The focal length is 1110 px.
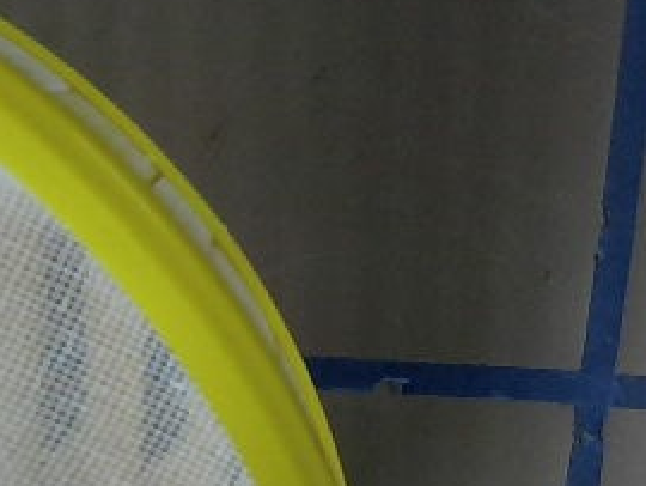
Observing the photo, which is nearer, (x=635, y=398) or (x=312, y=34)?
(x=312, y=34)

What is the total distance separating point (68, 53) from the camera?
29.4 cm

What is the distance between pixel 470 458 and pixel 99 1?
0.163m

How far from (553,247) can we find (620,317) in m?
0.028

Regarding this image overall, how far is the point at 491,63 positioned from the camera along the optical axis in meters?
0.301

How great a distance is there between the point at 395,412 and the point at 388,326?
2.5cm

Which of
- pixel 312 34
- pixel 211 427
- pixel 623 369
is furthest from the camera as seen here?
pixel 623 369

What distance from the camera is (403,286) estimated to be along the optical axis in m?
0.309

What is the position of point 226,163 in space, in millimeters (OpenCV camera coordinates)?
(-26, -21, 301)

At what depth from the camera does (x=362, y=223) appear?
30.6 centimetres

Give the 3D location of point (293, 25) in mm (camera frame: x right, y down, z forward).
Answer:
(-8, -57, 296)

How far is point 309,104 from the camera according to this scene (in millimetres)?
300

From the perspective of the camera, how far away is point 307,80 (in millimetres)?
299

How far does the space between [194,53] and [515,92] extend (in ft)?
0.281

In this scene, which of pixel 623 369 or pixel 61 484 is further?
pixel 623 369

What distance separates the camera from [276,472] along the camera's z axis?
0.414 feet

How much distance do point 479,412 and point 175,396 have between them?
6.71 inches

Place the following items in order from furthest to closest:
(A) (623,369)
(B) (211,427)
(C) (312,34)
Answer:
(A) (623,369) → (C) (312,34) → (B) (211,427)

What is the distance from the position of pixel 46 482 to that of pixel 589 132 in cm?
18.8

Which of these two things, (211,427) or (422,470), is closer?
(211,427)

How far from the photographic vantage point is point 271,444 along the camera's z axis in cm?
12.6

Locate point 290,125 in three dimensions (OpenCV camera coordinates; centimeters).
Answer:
(-0.9, -3.1, 30.0)

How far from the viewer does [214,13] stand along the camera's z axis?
29.4 cm
